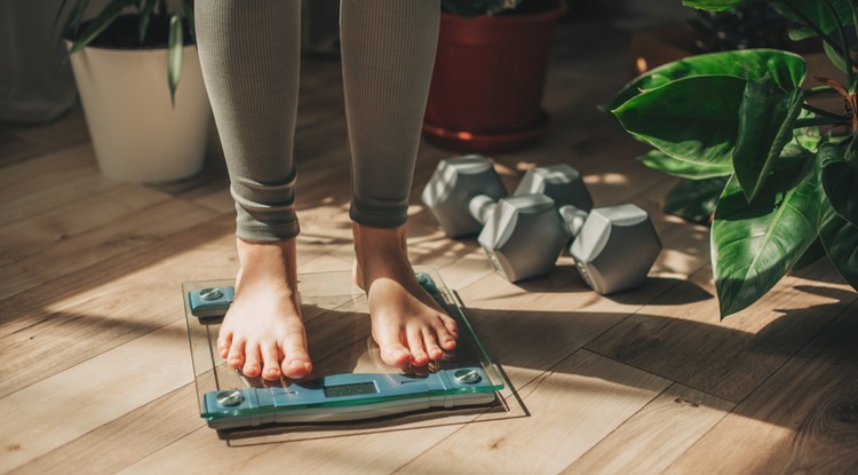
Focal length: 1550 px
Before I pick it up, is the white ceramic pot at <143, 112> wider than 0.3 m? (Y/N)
N
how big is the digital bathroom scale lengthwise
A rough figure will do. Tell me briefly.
It comes to about 0.3 m.
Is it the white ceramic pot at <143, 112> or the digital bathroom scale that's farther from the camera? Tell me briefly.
The white ceramic pot sits farther back.
